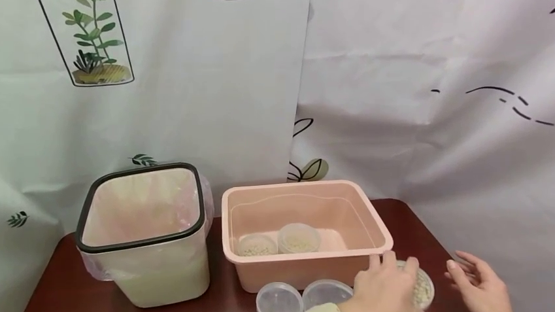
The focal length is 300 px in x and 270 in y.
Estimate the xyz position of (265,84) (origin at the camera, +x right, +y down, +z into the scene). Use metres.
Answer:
(-0.027, -0.165, 0.634)

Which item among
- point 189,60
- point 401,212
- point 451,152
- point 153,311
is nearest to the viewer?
point 189,60

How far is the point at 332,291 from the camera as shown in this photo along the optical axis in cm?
52.8

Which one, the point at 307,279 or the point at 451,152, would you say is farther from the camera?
the point at 451,152

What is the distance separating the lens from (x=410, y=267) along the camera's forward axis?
18.73 inches

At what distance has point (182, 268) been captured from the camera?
1.699 ft

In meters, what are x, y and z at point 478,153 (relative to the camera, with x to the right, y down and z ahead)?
(0.390, -0.005, 0.665)

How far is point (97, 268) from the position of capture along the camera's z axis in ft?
1.504

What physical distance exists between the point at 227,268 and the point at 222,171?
0.851 ft

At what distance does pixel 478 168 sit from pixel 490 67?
0.218 meters

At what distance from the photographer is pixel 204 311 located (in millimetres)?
637

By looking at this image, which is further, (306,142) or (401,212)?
(401,212)

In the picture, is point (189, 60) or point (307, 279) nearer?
point (189, 60)

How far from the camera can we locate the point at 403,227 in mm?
872

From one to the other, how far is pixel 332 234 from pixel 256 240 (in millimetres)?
212

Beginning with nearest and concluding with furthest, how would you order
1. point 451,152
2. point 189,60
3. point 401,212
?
point 189,60
point 451,152
point 401,212

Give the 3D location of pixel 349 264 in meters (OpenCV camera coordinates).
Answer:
(0.136, 0.232, 0.604)

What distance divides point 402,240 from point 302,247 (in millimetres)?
321

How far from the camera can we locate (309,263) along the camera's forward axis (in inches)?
23.57

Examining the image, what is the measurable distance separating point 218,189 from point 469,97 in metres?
0.573

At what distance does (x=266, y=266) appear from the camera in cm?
60.1

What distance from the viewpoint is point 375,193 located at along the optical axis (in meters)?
0.912

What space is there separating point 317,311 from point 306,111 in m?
0.463
